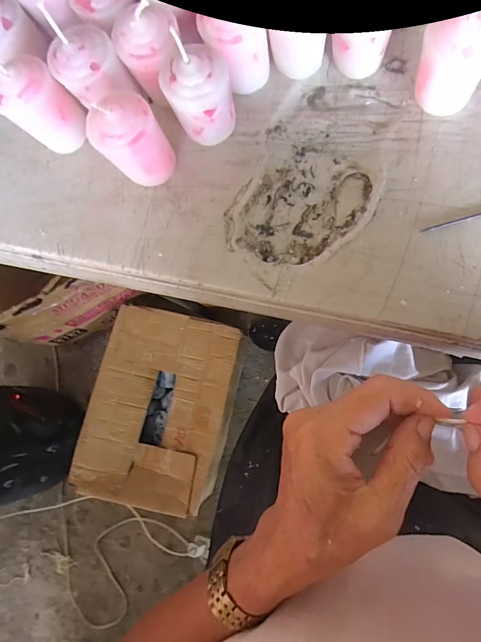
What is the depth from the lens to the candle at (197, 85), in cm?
22.2
